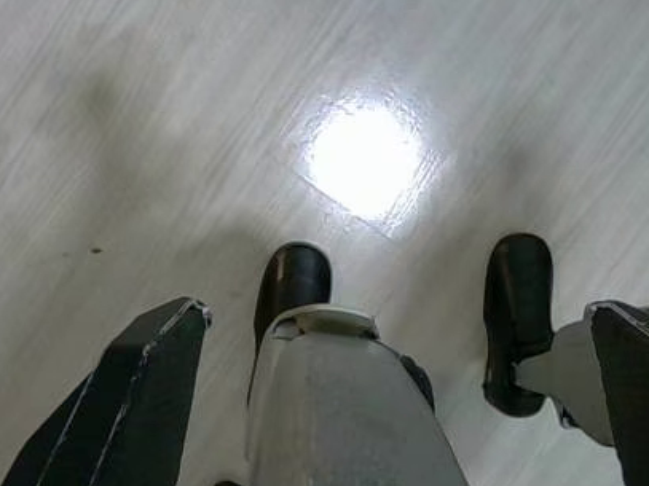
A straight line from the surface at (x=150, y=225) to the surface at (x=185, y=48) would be 173 millimetres long.
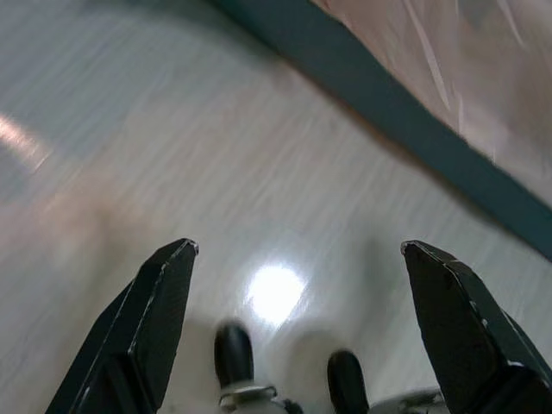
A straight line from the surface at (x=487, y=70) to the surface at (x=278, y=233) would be 454 millimetres long.
